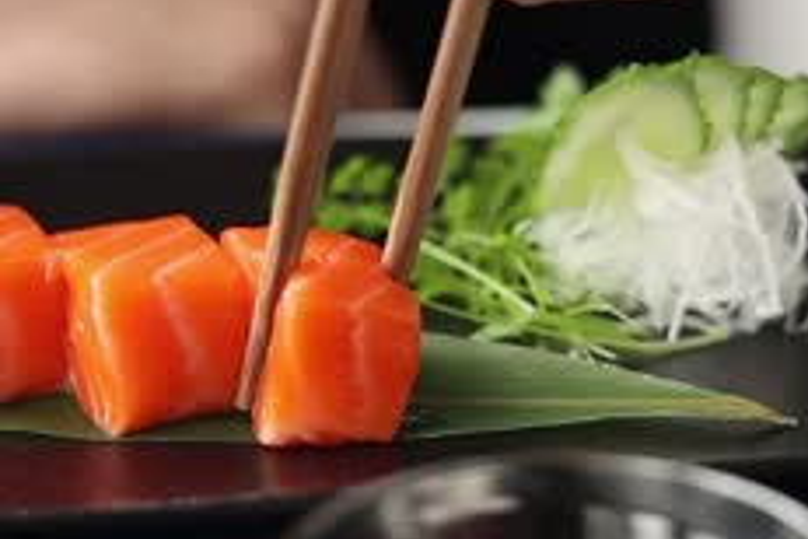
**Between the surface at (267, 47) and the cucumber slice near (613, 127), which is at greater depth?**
Looks like the surface at (267, 47).

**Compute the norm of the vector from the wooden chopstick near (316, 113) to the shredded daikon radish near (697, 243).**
The distance is about 11.0 centimetres.

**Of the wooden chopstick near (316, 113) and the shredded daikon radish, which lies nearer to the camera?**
The wooden chopstick is closer to the camera.

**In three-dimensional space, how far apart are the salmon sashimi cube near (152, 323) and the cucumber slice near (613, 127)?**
The distance is about 10.7 centimetres.

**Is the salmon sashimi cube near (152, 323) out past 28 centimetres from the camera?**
Yes.

